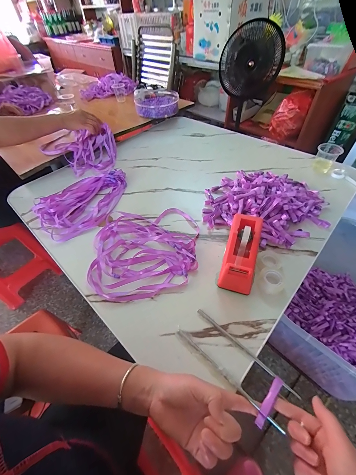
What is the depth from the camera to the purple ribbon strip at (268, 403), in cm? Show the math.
Opposite edges: (280, 379), (257, 426)
Actual size across the line of sight ≈ 7.2 cm
Apparent size = √((280 − 257)² + (426 − 379)²) = 52 px
Focal length ≈ 200 px
Distance from the camera = focal length × actual size / apparent size = 200 × 7.2 / 52 = 27.7 cm
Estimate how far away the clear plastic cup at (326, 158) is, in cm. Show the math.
Opposite edges: (337, 145), (316, 171)
Actual size across the line of sight ≈ 10.2 cm
Apparent size = √((337 − 316)² + (171 − 145)²) = 33 px
Distance from the camera = focal length × actual size / apparent size = 200 × 10.2 / 33 = 61.8 cm
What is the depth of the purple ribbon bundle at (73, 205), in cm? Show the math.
Opposite edges: (40, 225), (126, 186)
Actual size across the line of sight ≈ 26.7 cm
Apparent size = √((126 − 40)² + (225 − 186)²) = 94 px
Distance from the camera = focal length × actual size / apparent size = 200 × 26.7 / 94 = 56.8 cm
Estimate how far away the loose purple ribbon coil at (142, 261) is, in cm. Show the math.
Opposite edges: (89, 266), (197, 266)
Actual size across the line of sight ≈ 24.5 cm
Apparent size = 197 − 89 = 108 px
Distance from the camera = focal length × actual size / apparent size = 200 × 24.5 / 108 = 45.4 cm
